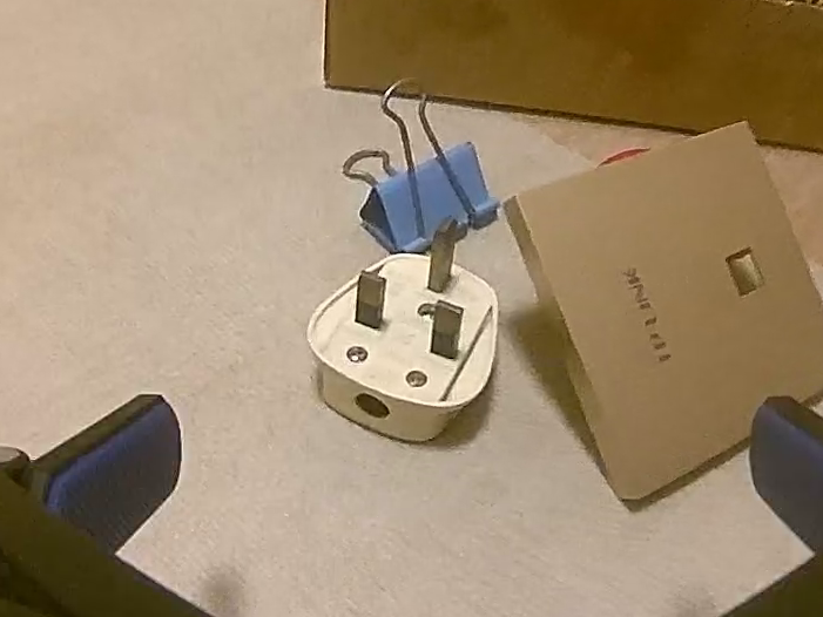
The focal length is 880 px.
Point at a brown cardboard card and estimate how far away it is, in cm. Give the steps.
Pixel: (669, 265)
Edges: (627, 161), (736, 446)
Size in the image = sqrt((736 - 627)^2 + (446 - 161)^2) = 305 px
True size ≈ 8.5 cm
Depth = focal length * true size / size in the image = 880 * 8.5 / 305 = 24.5 cm
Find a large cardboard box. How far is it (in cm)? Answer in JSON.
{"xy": [631, 32], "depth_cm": 31.0}
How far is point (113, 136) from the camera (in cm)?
30.1
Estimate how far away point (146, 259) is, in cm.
26.0
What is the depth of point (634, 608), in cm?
19.5
